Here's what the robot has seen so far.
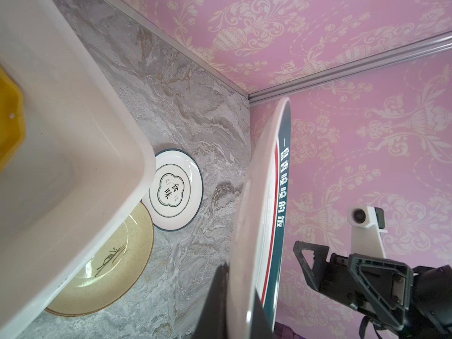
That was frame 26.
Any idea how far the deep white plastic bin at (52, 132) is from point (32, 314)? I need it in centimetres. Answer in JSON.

{"value_cm": 24}

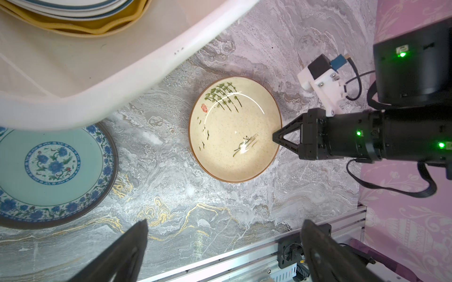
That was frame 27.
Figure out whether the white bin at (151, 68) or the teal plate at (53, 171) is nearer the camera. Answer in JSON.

{"value": "white bin"}

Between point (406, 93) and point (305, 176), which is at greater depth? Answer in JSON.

{"value": "point (305, 176)"}

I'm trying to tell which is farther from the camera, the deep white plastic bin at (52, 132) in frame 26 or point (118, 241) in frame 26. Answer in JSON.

{"value": "point (118, 241) in frame 26"}

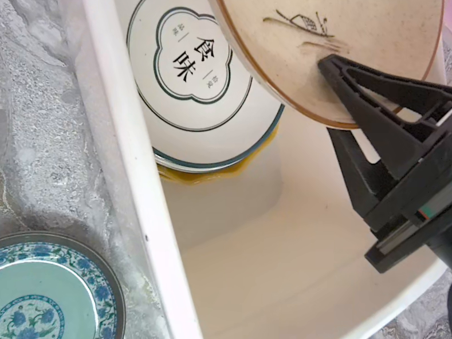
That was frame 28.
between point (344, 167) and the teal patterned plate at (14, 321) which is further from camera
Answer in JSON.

{"value": "teal patterned plate at (14, 321)"}

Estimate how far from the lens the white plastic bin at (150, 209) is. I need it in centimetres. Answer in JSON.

{"value_cm": 17}

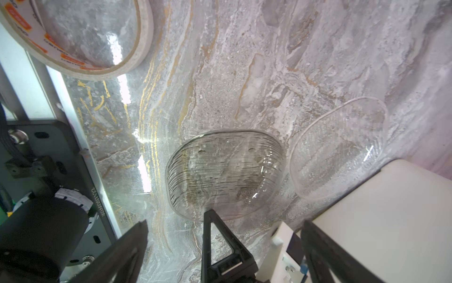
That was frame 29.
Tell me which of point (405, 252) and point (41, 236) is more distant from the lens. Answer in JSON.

{"value": "point (405, 252)"}

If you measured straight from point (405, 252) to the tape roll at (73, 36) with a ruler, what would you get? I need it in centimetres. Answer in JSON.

{"value_cm": 42}

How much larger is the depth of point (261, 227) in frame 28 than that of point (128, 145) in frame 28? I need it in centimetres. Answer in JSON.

{"value_cm": 24}

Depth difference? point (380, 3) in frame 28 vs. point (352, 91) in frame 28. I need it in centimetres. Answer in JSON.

{"value_cm": 5}

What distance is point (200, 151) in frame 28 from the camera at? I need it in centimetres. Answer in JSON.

{"value_cm": 32}

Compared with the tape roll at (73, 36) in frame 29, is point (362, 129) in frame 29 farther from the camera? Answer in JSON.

{"value": true}

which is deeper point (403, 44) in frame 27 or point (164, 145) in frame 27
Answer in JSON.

{"value": "point (164, 145) in frame 27"}

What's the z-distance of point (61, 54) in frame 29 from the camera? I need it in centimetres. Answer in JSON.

{"value_cm": 12}

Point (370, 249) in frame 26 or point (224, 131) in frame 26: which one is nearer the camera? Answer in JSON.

{"value": "point (370, 249) in frame 26"}

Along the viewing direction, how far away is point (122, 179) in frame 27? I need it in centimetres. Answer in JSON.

{"value_cm": 25}

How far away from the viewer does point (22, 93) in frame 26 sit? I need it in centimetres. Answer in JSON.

{"value_cm": 26}

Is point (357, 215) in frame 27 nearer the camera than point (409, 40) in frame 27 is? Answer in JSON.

{"value": false}

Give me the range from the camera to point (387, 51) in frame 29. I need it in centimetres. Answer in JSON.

{"value_cm": 19}

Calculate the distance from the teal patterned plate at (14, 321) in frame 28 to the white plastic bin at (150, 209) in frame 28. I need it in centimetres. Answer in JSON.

{"value_cm": 21}

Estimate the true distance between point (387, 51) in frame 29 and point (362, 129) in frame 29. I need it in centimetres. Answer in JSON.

{"value_cm": 10}

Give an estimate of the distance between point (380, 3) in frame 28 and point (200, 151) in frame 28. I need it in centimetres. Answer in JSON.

{"value_cm": 16}

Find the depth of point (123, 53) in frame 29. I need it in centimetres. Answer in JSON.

{"value_cm": 14}

